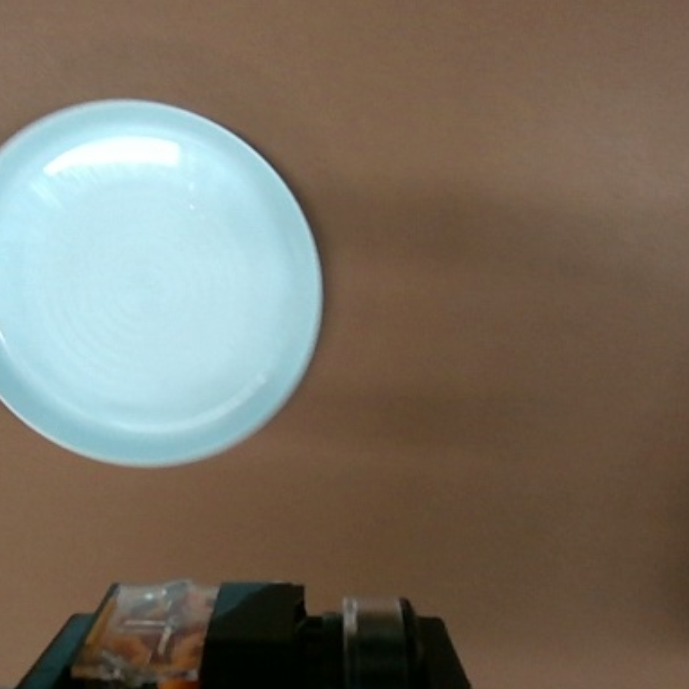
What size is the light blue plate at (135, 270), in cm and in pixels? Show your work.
Real size: about 18.6 cm
Edge pixels: (1, 149), (268, 416)
Size in pixels = sqrt((268 - 1)^2 + (416 - 149)^2) = 378 px
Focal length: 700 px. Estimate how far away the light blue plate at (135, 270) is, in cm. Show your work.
Depth = focal length * real size / size in pixels = 700 * 18.6 / 378 = 34.4 cm
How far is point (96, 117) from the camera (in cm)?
32.8
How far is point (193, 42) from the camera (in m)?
0.334
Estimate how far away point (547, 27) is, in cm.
34.3
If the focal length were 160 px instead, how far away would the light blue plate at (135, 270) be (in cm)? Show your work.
Depth = focal length * real size / size in pixels = 160 * 18.6 / 378 = 7.9 cm
